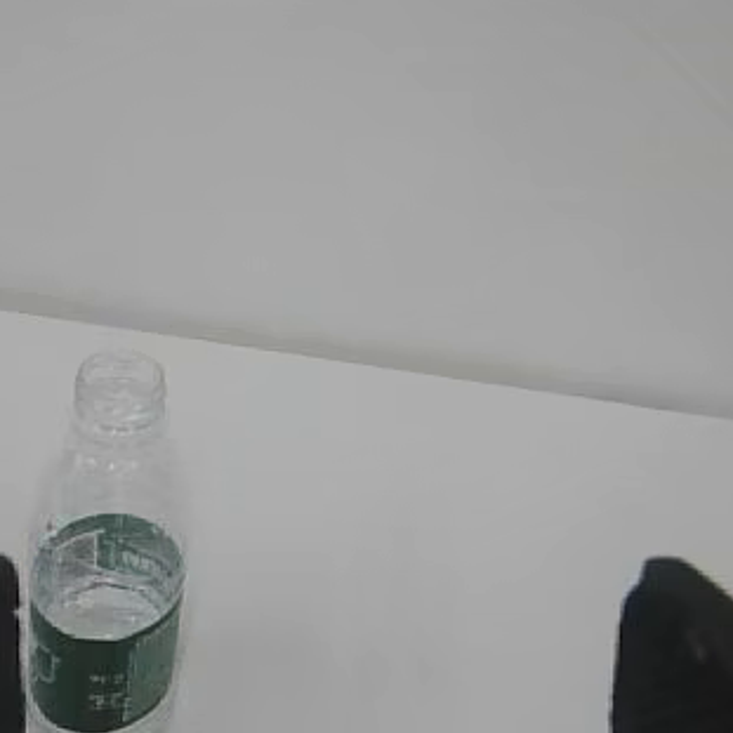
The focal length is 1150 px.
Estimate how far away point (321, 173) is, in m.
0.654
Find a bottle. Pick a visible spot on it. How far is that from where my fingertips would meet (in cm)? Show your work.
Where the fingertips would meet: pixel (314, 601), depth ≈ 12.1 cm
Bottle: pixel (109, 543), depth ≈ 40.6 cm
Ahead = object depth - fingertip depth = 40.6 - 12.1 = 28.5 cm
Right of the fingertips ≈ -7.5 cm
Down from the fingertips ≈ 3.9 cm
Straight-line distance = √(ahead² + right² + down²) = √(28.5² + (-7.5)² + 3.9²) = 29.7 cm
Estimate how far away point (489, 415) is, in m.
0.681
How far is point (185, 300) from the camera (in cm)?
71.5
